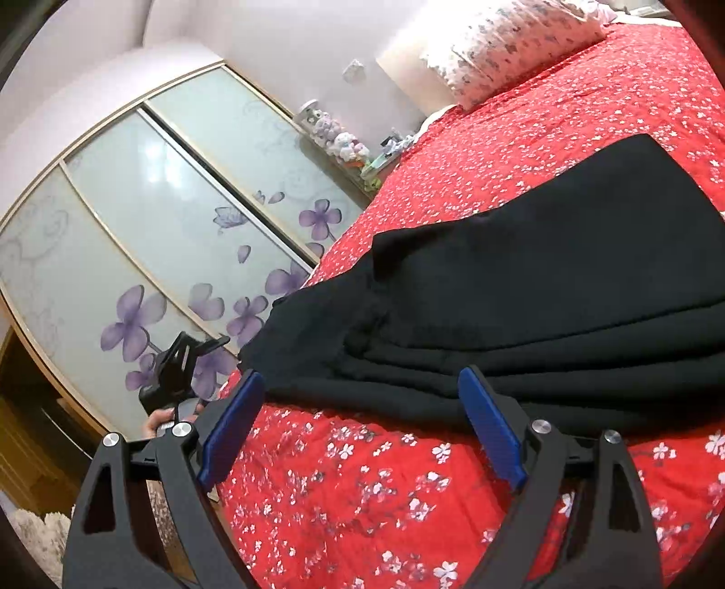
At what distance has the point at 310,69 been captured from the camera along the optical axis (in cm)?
157.1

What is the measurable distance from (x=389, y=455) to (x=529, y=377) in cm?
8.2

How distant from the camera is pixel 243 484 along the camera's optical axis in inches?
9.14

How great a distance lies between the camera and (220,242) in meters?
1.51

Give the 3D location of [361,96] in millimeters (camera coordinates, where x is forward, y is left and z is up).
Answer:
(1628, 7, 1413)

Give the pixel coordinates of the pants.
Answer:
(521, 308)

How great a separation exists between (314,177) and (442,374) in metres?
2.10

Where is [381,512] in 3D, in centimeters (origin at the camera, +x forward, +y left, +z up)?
(10.2, -0.9, -10.2)

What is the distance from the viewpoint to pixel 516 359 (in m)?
0.12

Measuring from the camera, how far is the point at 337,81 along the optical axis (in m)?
1.59

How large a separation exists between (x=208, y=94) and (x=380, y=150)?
4.956 feet

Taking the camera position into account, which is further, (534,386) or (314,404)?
(314,404)

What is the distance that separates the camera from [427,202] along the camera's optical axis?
47.6 centimetres

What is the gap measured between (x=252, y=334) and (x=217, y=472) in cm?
158.5

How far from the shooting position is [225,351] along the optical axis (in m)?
1.40

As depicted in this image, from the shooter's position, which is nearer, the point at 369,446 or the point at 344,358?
the point at 369,446

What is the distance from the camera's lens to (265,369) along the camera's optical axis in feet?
1.18

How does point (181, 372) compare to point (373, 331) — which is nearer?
point (373, 331)
